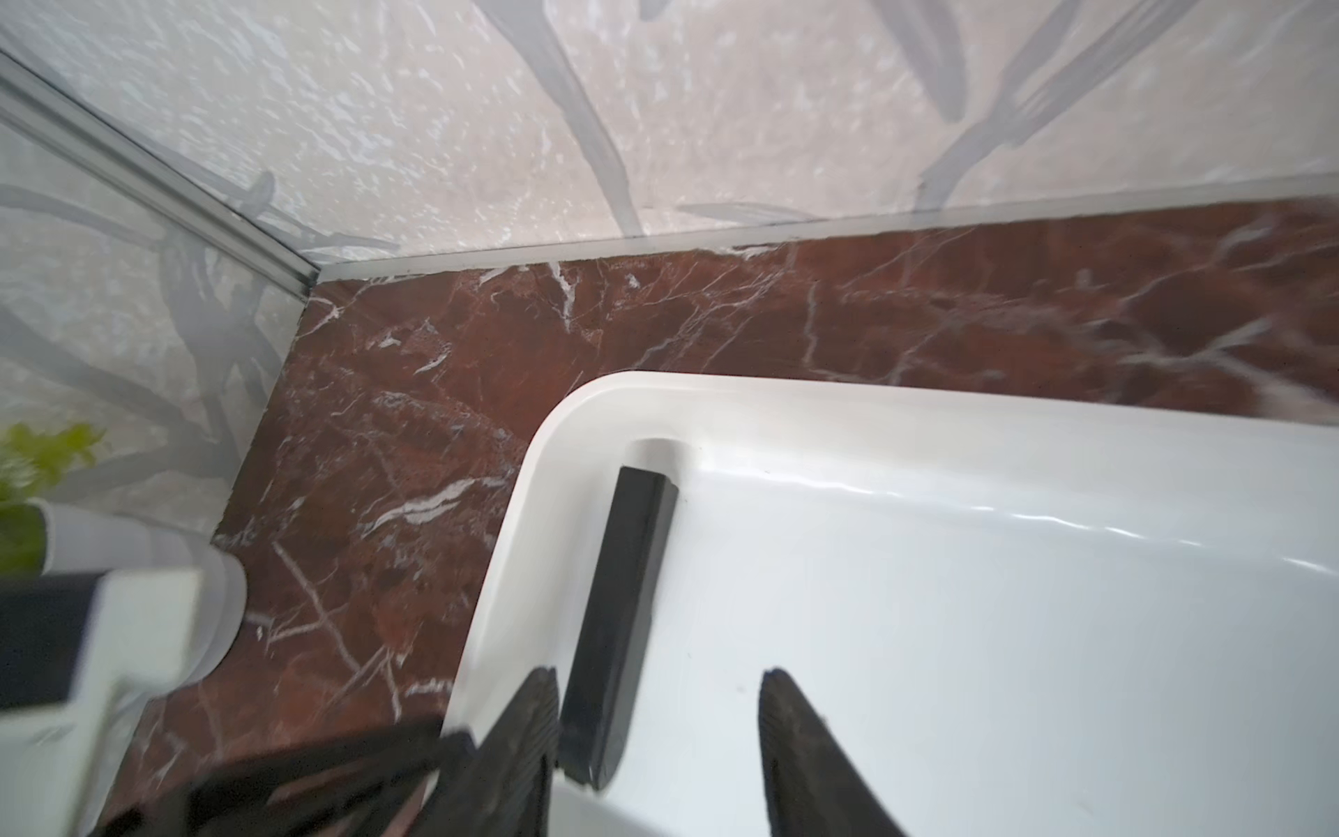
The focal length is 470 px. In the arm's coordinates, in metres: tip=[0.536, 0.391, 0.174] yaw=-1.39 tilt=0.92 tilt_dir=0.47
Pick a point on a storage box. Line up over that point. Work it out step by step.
Storage box: pixel (506, 543)
Where the gripper would land: (766, 661)
Offset right in the image ≈ -0.108 m
Offset up in the image ≈ 0.047 m
Image right, in the arm's axes = (cos(yaw), sin(yaw)) = (cos(-1.39), sin(-1.39)) = (0.180, -0.984)
Image up, in the arm's axes = (-sin(yaw), cos(yaw)) = (0.984, 0.180)
Move = offset right * image right + offset up * image up = -0.108 * (0.180, -0.984) + 0.047 * (0.984, 0.180) = (0.027, 0.115) m
Goal = tip + move = (0.536, 0.391) + (0.027, 0.115) = (0.563, 0.506) m
Length of the move = sqrt(0.027^2 + 0.115^2) = 0.118 m
Already lined up (within 0.02 m)? 0.118 >= 0.02, so no
